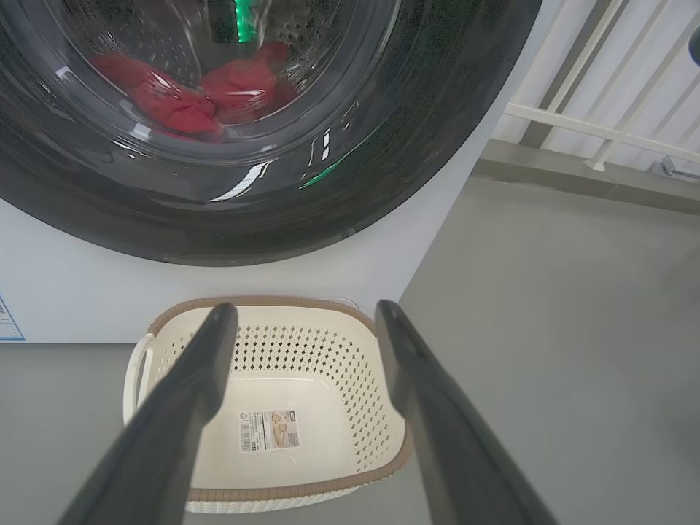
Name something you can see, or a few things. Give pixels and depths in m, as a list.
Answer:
- white washing machine (58, 292): 0.386 m
- cream basket (247, 301): 0.455 m
- red clothes (181, 109): 0.359 m
- black-rimmed washing machine door (58, 197): 0.284 m

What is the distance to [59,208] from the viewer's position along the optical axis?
289 millimetres

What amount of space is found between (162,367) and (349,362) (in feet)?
0.846

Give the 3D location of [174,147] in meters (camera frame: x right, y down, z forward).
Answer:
(-0.171, -0.113, 0.333)

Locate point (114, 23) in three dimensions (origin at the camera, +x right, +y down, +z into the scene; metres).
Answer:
(-0.239, -0.245, 0.337)

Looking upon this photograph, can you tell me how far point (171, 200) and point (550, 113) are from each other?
1634mm

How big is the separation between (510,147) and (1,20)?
5.714 ft

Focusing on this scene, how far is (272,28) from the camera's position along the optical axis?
0.376m

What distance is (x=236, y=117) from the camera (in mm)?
381

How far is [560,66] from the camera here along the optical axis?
1449 mm

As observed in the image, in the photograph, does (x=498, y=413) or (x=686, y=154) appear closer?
(x=498, y=413)

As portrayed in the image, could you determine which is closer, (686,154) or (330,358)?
(330,358)

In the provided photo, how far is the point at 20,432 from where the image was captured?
371 mm

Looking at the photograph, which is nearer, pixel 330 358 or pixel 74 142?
pixel 74 142

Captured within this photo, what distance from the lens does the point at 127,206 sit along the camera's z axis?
30.8cm

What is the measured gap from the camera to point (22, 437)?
36.7cm

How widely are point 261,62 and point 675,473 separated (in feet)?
3.009

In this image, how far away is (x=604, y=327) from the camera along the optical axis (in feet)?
2.991
